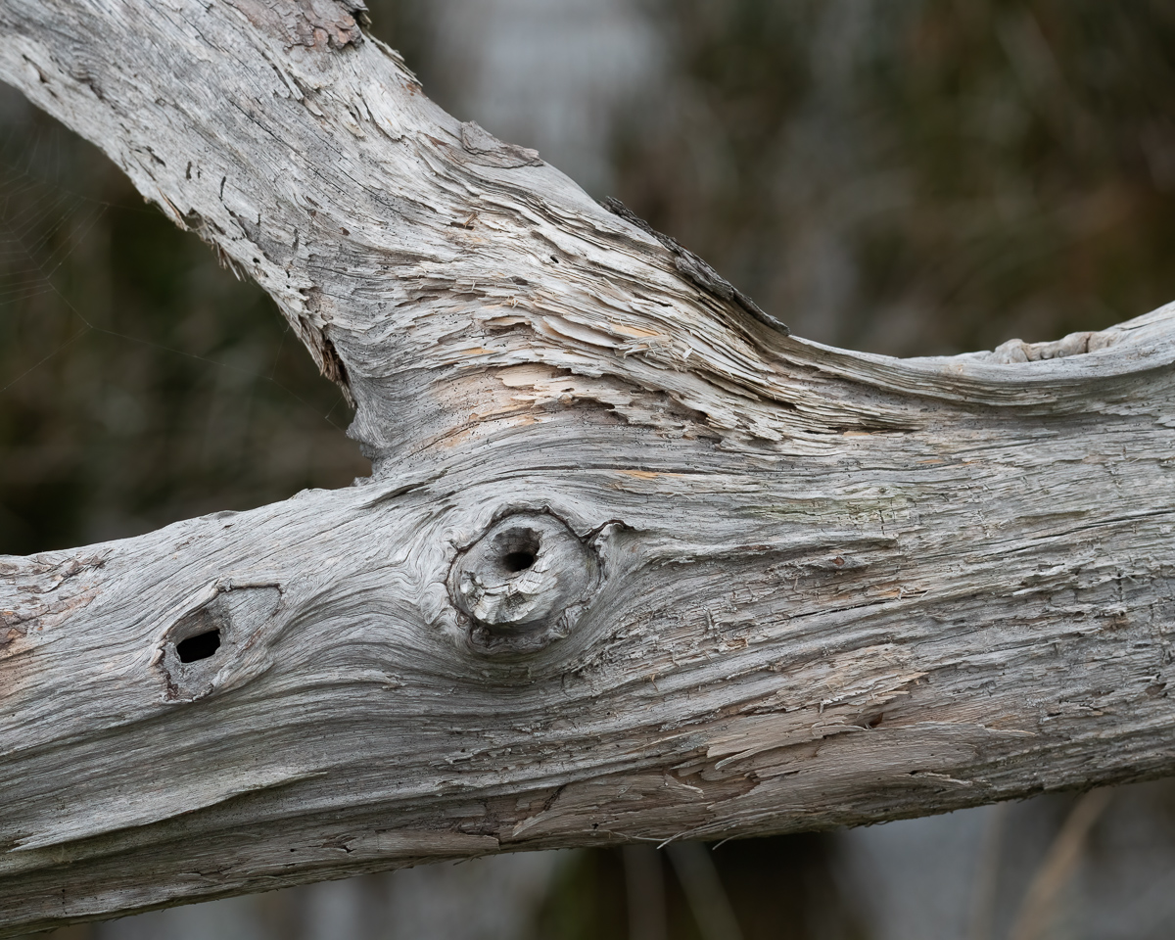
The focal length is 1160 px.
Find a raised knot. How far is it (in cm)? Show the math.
Position in the image: (523, 583)
Endpoints: (469, 627), (580, 539)
Apparent size = √((580 − 469)² + (627 − 539)²) = 142 px
True size ≈ 3.1 cm
Depth = focal length × true size ÷ apparent size = 1160 × 3.1 ÷ 142 = 25.3 cm
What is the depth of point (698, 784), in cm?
27.6
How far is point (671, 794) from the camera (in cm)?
27.6
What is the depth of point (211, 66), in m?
0.302
